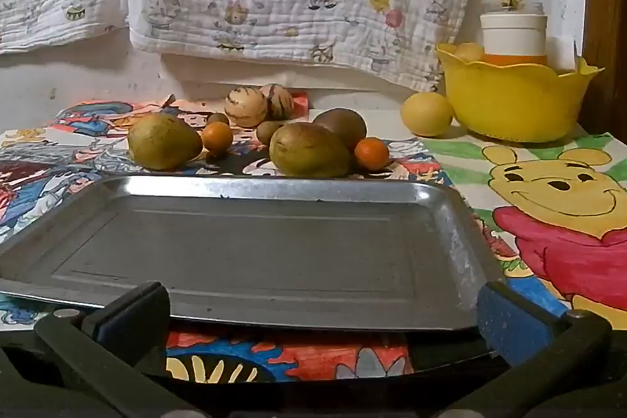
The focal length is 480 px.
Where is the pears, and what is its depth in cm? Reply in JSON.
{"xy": [164, 141], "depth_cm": 42.7}
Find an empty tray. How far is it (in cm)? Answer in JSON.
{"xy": [254, 241], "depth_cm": 31.7}
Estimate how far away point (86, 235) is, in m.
0.316
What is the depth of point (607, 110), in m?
0.537
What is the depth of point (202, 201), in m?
0.379
